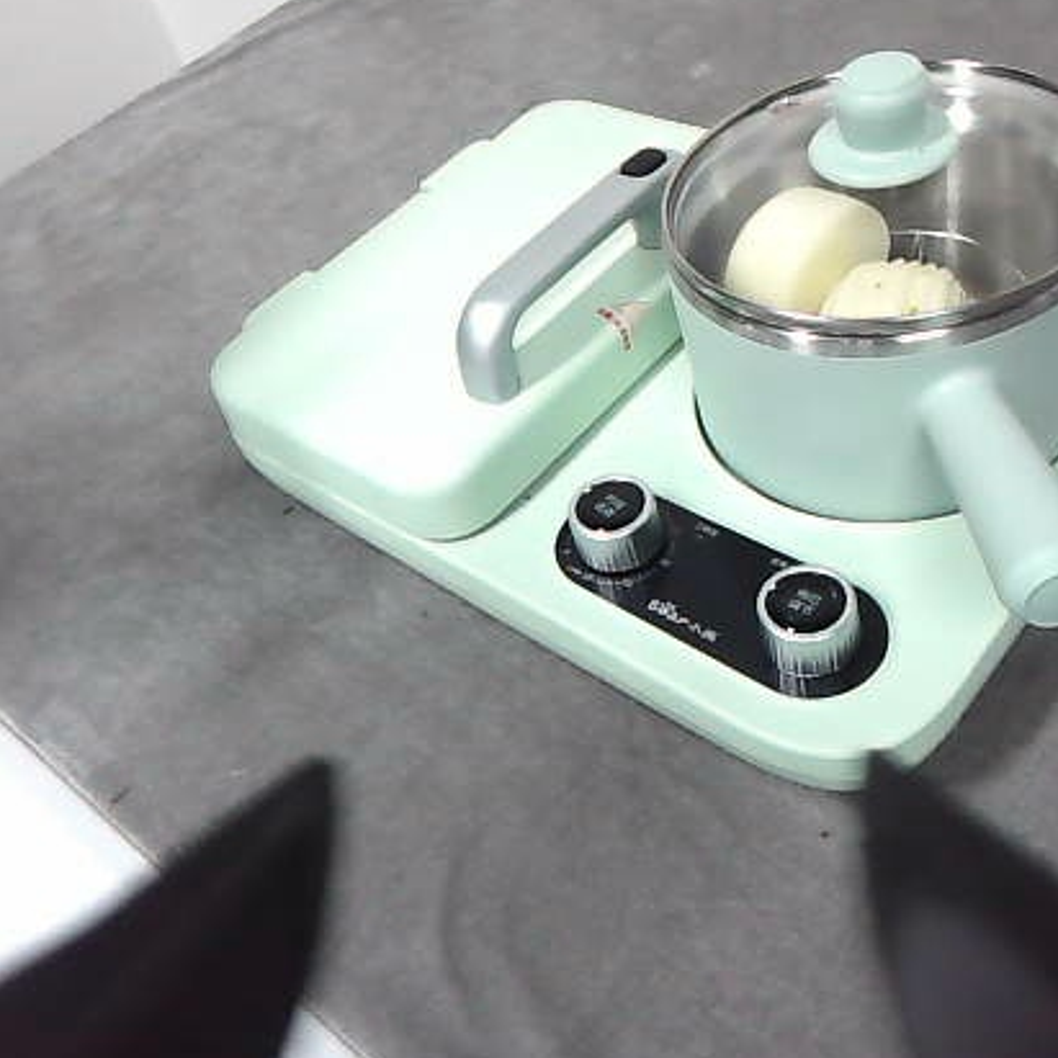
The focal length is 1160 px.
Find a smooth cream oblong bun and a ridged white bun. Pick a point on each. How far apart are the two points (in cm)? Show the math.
Smooth cream oblong bun: pixel (799, 245), depth ≈ 42.4 cm
Ridged white bun: pixel (897, 294), depth ≈ 40.7 cm
Difference in the image plane ≈ 3.8 cm
Depth difference = 42.4 - 40.7 = 1.7 cm
Straight-line distance = √(difference in the image plane² + depth difference²) = √(3.8² + 1.7²) = 4.2 cm
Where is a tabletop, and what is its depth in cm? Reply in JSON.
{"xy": [57, 415], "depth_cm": 66.2}
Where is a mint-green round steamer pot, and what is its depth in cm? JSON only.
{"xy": [881, 402], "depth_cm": 37.5}
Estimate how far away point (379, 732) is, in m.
0.470
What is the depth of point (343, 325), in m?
0.513
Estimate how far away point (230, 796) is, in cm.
46.3
